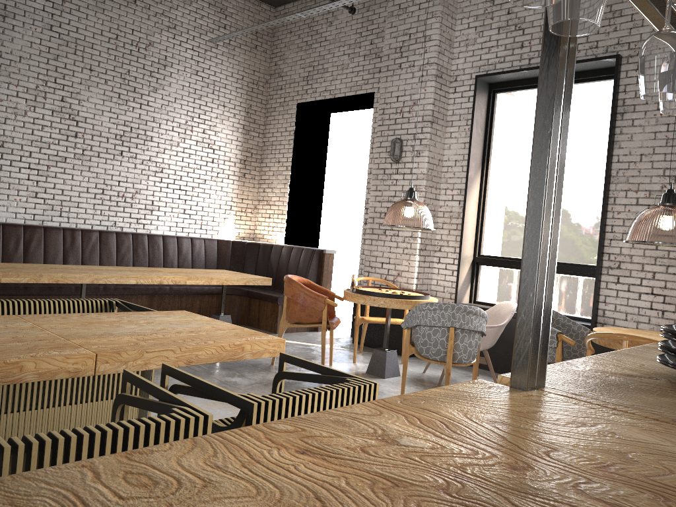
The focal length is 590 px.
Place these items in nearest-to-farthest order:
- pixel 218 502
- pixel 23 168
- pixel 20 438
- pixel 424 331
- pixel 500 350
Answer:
pixel 218 502 → pixel 20 438 → pixel 424 331 → pixel 500 350 → pixel 23 168

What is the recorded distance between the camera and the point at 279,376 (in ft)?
9.26

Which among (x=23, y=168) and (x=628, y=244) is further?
(x=23, y=168)

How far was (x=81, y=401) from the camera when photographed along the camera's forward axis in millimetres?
3523

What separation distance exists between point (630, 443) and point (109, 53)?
26.8 ft

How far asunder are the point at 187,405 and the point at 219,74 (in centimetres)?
779

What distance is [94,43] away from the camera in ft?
24.8

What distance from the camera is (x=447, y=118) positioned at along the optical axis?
23.4 feet

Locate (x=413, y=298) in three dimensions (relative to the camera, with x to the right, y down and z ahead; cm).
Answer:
(71, 53, 547)

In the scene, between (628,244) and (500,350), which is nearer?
(628,244)

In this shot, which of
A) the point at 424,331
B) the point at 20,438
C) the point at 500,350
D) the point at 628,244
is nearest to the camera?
the point at 20,438

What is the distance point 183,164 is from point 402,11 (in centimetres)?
377

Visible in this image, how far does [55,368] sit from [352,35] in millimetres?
7101

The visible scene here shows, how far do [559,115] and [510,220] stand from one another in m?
5.83

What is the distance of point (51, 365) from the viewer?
2.22 meters

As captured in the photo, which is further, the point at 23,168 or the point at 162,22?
the point at 162,22

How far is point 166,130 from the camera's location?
27.5ft

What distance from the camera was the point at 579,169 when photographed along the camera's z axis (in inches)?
246

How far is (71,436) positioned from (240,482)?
3.71 ft

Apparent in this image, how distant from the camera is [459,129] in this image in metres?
6.99

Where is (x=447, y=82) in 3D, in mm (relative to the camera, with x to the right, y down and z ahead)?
(1320, -1926, 7074)

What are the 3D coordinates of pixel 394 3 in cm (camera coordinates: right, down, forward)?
(71, -299, 736)

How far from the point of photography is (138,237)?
7697mm
